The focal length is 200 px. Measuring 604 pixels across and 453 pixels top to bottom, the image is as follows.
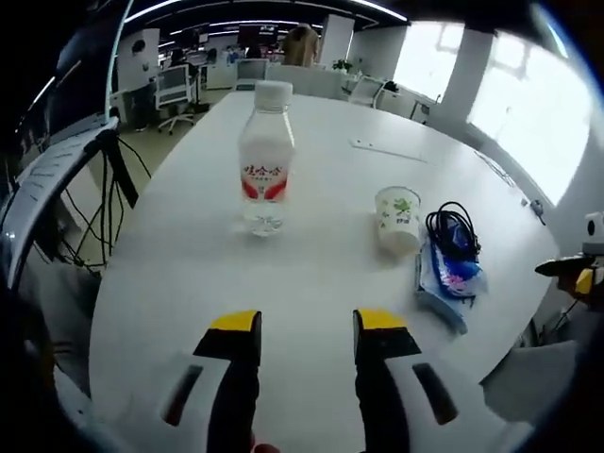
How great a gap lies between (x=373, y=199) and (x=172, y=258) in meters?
0.325

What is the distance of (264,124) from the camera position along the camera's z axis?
151mm

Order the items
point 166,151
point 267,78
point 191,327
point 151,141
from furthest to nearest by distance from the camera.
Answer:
1. point 151,141
2. point 166,151
3. point 267,78
4. point 191,327

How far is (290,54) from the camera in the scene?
1.856 metres

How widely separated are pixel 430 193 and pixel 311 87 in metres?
0.944

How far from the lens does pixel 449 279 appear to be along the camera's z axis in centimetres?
22.0

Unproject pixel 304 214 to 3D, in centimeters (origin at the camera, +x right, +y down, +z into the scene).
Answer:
(-0.6, -1.4, 28.5)

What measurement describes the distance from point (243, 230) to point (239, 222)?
1.6 centimetres

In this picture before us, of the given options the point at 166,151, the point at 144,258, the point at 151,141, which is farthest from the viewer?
the point at 151,141

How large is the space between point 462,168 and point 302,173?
73.2cm

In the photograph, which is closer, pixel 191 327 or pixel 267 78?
pixel 191 327

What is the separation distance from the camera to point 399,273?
9.47 inches

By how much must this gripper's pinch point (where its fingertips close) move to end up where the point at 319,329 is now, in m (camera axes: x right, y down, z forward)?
(0.014, 0.055, 0.056)

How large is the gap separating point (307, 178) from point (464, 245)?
30.5 cm

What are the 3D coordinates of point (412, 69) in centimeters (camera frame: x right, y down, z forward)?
(212.8, -315.9, 268.6)

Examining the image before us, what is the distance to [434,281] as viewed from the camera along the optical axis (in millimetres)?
223

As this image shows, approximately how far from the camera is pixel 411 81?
2.831 m

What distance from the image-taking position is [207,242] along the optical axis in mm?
226

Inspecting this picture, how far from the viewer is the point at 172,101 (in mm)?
1773

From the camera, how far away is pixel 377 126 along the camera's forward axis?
0.677 m

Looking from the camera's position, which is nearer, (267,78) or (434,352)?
(434,352)

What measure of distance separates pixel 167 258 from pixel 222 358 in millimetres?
193

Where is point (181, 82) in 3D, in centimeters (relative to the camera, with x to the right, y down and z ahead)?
(-163.1, -182.9, 166.7)

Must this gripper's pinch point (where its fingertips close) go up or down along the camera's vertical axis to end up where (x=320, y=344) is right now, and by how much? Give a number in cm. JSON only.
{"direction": "down", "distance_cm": 6.7}

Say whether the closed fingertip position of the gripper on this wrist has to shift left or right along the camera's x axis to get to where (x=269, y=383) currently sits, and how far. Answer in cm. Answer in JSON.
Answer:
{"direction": "left", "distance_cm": 3.3}

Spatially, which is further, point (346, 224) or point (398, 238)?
point (346, 224)

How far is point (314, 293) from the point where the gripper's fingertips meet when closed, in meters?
0.086
